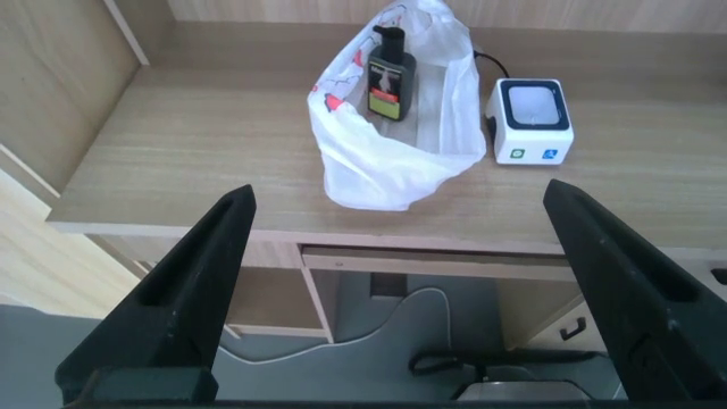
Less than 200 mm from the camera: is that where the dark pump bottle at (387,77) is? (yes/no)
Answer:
No
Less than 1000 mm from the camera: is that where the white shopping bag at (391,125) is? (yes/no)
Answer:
Yes
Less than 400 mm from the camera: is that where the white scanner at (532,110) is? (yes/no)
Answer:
No
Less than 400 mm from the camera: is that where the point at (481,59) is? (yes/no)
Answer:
No
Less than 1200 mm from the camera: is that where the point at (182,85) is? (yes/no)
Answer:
Yes
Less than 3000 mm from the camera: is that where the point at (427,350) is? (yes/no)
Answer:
Yes
